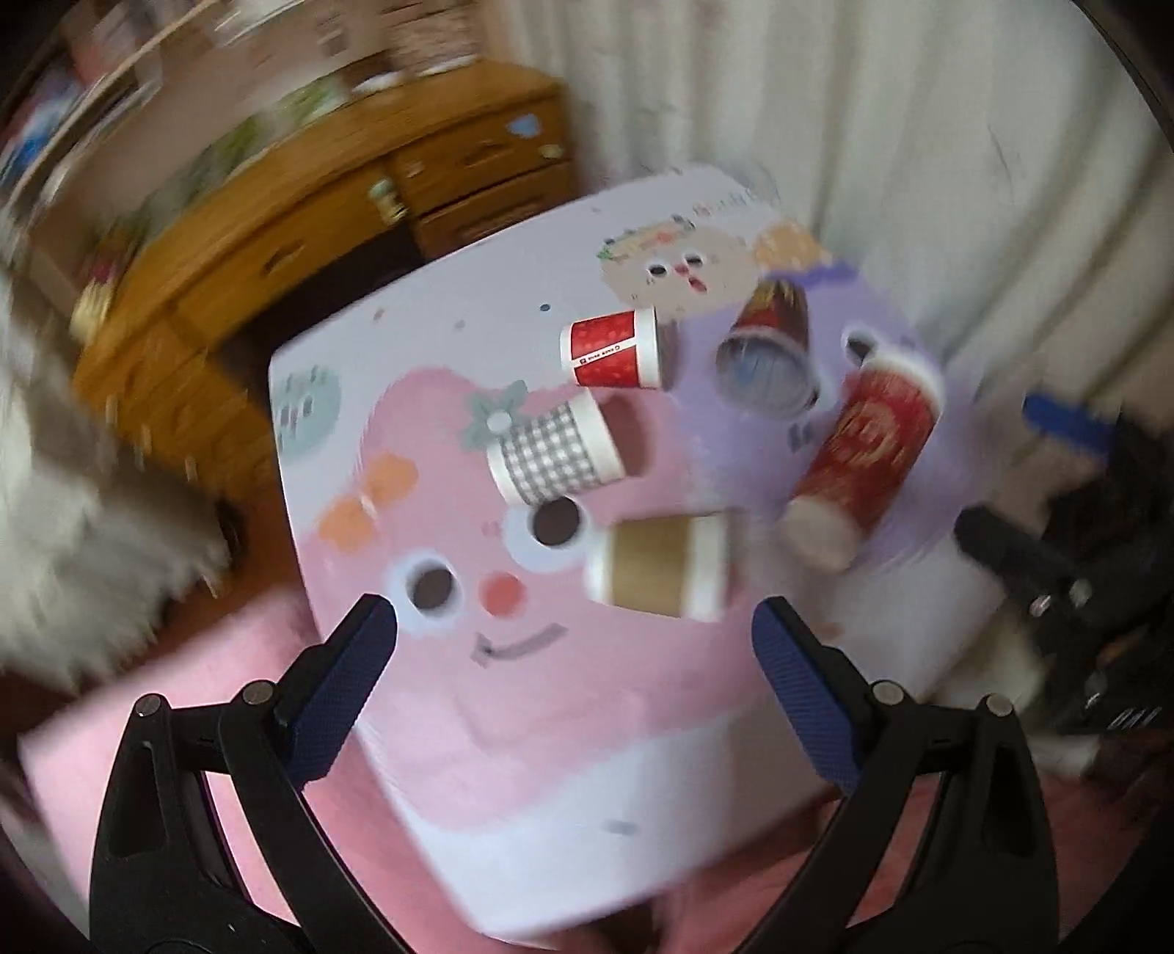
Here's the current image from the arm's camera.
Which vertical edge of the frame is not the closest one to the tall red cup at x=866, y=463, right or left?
left
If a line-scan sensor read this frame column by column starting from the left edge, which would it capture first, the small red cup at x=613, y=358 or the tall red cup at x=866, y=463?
the small red cup
